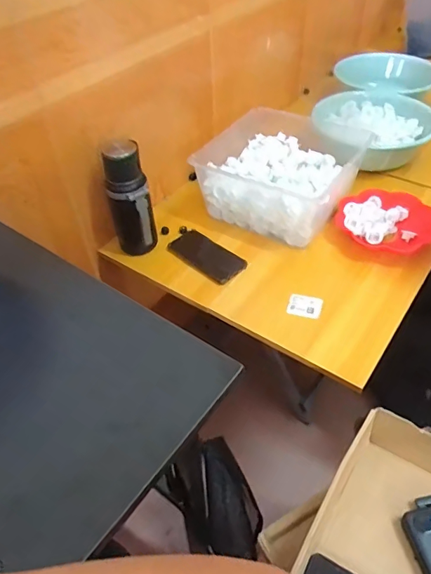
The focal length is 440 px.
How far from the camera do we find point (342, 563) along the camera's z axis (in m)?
0.544

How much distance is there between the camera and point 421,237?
901 millimetres

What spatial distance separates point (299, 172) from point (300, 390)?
528mm

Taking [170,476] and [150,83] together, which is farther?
[150,83]

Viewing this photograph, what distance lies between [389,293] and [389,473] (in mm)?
320

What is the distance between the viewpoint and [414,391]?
106.0 centimetres

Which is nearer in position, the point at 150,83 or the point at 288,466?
the point at 150,83

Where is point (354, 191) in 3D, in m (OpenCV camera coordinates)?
(0.316, -0.217, 1.009)

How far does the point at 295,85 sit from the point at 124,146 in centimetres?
80.5

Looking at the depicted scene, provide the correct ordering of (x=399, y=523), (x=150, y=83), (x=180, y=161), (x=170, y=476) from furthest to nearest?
(x=180, y=161), (x=150, y=83), (x=170, y=476), (x=399, y=523)

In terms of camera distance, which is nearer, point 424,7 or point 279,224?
point 279,224

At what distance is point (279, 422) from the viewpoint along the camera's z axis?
1.101 meters

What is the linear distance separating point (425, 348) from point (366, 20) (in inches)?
49.45

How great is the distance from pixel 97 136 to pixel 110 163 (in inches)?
2.65

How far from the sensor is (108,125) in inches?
32.28

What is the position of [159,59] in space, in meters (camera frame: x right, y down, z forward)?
(-0.107, -0.436, 0.851)

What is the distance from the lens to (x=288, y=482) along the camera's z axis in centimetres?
110.1

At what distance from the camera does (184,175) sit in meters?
1.102

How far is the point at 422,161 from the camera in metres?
1.119

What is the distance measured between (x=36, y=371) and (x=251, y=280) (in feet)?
1.363

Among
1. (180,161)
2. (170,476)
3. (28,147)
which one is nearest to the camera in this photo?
(170,476)

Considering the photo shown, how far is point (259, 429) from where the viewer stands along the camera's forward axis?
3.583 ft

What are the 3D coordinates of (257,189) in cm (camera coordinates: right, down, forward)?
(8.3, -19.2, 87.0)
